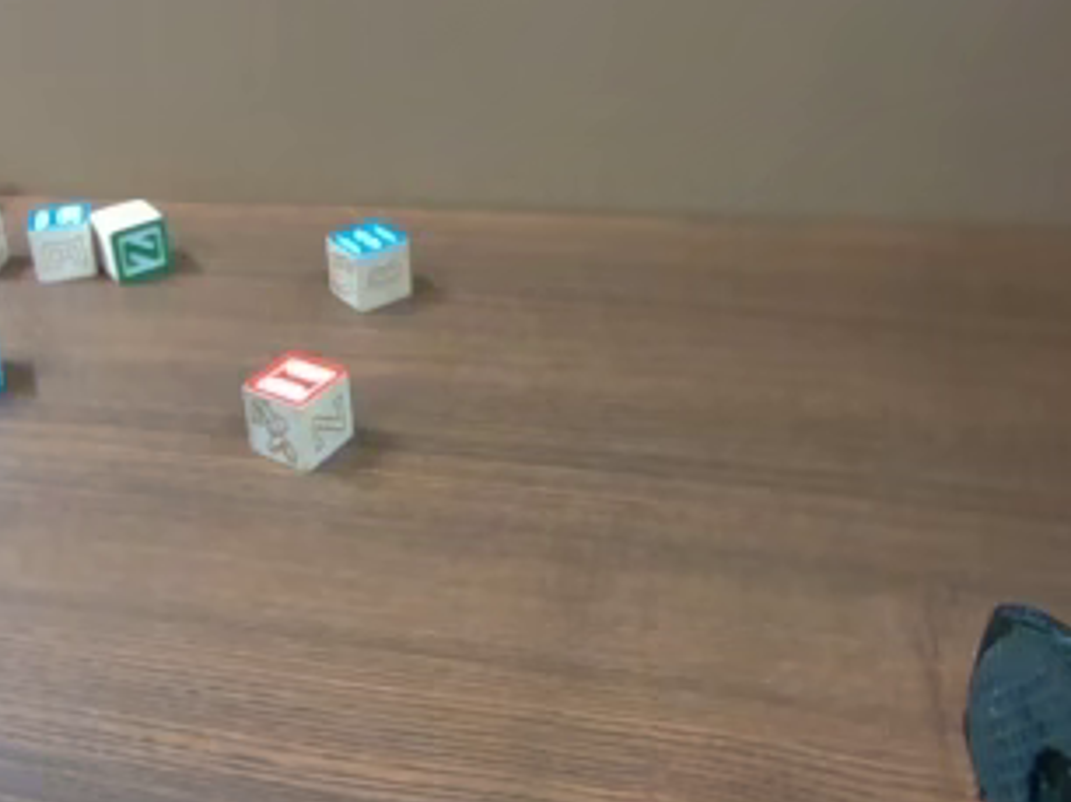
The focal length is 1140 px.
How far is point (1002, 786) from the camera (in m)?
0.090
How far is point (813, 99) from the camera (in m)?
0.576
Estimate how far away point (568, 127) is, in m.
0.610
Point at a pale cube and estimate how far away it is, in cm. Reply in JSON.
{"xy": [299, 390], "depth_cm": 41.9}
